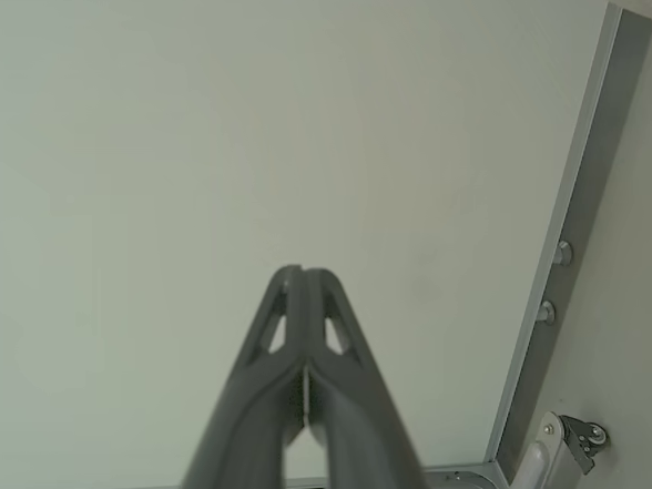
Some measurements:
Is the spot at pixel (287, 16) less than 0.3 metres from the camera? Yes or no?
no
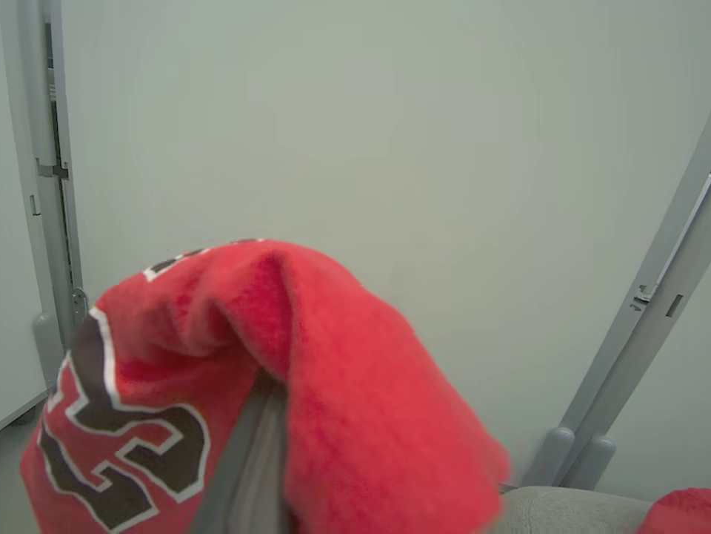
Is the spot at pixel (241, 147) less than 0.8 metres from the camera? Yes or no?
yes
